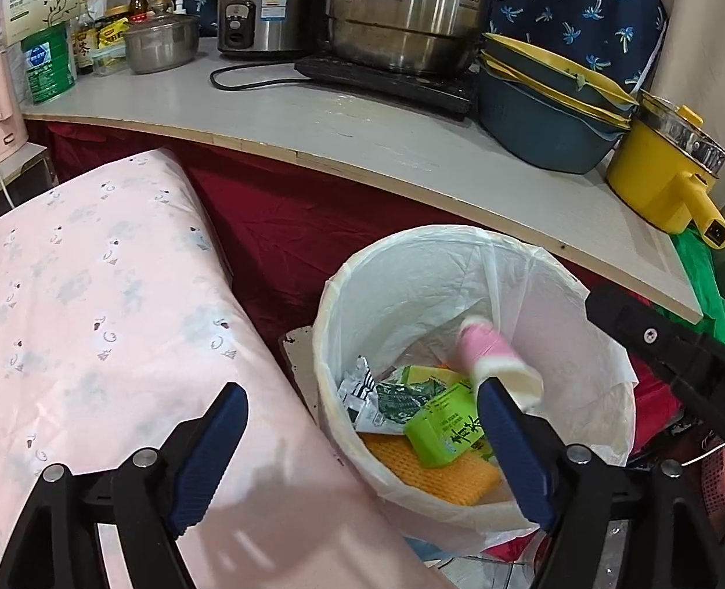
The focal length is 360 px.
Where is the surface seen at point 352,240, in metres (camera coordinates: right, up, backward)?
(-0.016, 0.081, -0.534)

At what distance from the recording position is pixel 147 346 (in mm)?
206

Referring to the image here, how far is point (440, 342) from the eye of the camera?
0.401 m

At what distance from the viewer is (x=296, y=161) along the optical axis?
0.344 metres

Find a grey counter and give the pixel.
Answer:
(359, 129)

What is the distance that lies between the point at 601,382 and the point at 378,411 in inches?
7.35

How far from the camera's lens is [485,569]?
676 mm

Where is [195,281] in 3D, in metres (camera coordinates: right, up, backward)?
(-0.124, 0.009, -0.246)

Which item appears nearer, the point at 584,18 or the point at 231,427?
the point at 231,427

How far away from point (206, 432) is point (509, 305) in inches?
12.40

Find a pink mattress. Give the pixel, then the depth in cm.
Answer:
(68, 345), 19.5 cm

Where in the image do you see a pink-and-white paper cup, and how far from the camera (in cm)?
[492, 357], 31.5 cm

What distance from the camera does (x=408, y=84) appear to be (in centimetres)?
43.2

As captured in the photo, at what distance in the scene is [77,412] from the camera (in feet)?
0.543

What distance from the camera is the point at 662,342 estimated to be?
0.089 m

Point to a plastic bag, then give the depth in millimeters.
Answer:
(417, 258), 308 millimeters

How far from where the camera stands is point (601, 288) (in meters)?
0.122

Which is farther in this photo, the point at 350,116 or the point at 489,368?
the point at 350,116

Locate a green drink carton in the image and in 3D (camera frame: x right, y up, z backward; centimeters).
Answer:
[446,432], at (6.5, -10.7, -25.7)

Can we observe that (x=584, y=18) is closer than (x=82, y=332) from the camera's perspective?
No

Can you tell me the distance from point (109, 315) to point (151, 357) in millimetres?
58

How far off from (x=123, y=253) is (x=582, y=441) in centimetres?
41.0

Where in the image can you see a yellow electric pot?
(666, 177)
